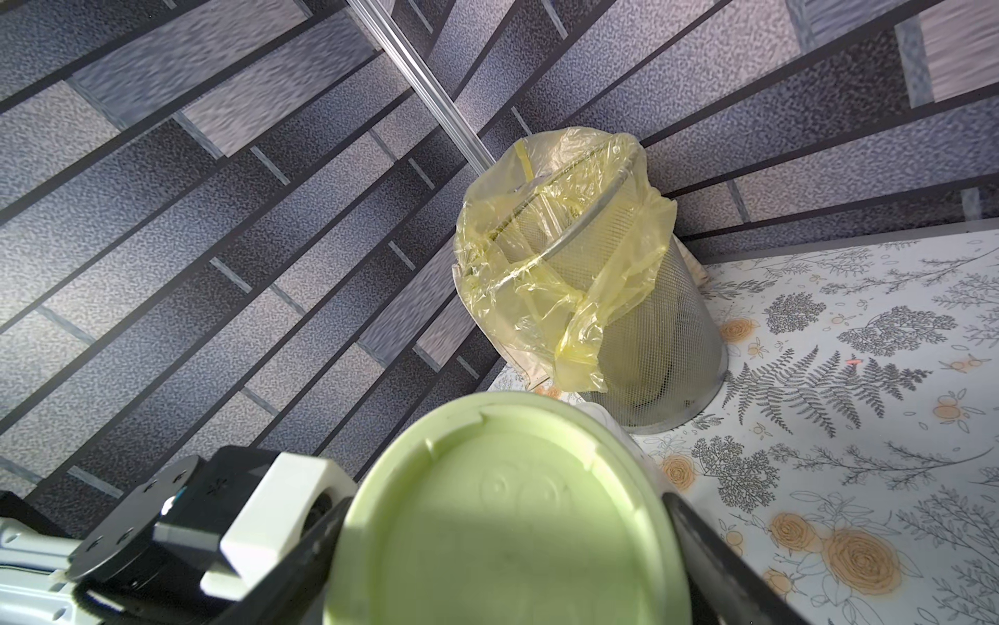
How far off is the green lid from whoever took this picture (cm)? Number only.
Answer:
8.5
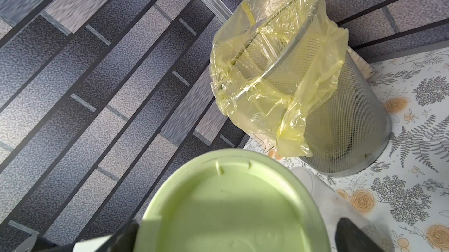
How far off is the green lid from whoever took this picture (cm)? Number only.
Answer:
9.3
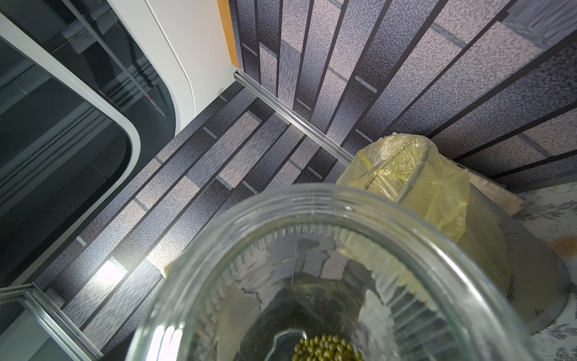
How far off is the yellow bag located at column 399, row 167 from whoever took this picture (cm)? Number only.
Answer:
45.1
